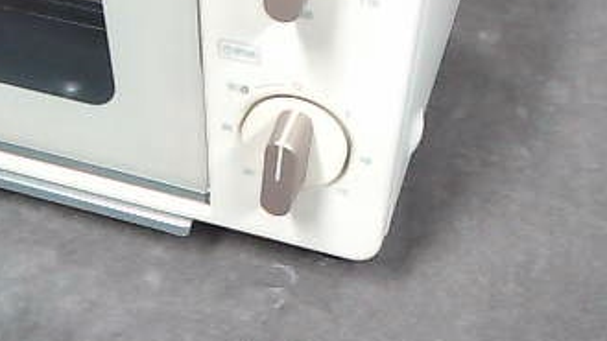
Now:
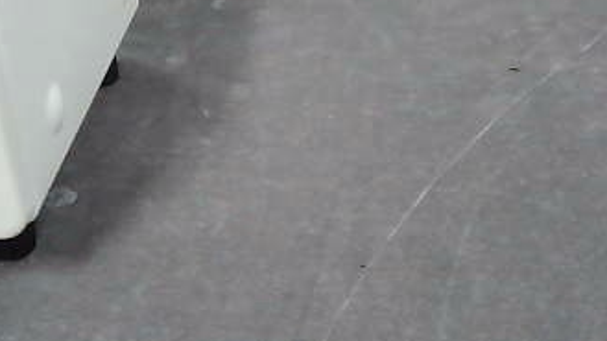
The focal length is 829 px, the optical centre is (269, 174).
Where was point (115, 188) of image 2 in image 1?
[431, 193]
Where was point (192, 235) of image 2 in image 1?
[513, 269]
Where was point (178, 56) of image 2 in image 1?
[490, 31]
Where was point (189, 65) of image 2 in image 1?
[502, 45]
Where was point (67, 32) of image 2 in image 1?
[436, 48]
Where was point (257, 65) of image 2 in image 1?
[577, 59]
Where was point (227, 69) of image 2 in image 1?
[544, 58]
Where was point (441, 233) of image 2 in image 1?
out of view
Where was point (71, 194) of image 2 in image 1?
hidden
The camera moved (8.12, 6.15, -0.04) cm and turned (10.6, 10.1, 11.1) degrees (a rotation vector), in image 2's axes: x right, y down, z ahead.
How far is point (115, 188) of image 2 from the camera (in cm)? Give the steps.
Match in image 1: (431, 193)
Lens distortion: small
Without the rotation = (431, 193) rotated by (-10.6, -10.1, -11.1) degrees = (300, 329)
Disparity in x = 300 - 115 = 185 px
Pixels from centre = 300 - 269 = 31 px
Depth = (focal length × move right - pixels from centre × move ahead) / disparity = (829 × 8.12 - 31 × (-0.04)) / 185 = (6731.48 - (-1.24)) / 185 = 6732.72 / 185 = 36.4 cm
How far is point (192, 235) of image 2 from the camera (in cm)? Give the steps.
Match in image 1: (513, 269)
Lens distortion: small
Without the rotation = (513, 269) rotated by (-10.6, -10.1, -11.1) degrees = (395, 387)
Disparity in x = 395 - 192 = 203 px
Pixels from centre = 395 - 269 = 126 px
Depth = (focal length × move right - pixels from centre × move ahead) / disparity = (829 × 8.12 - 126 × (-0.04)) / 203 = (6731.48 - (-5.04)) / 203 = 6736.52 / 203 = 33.2 cm
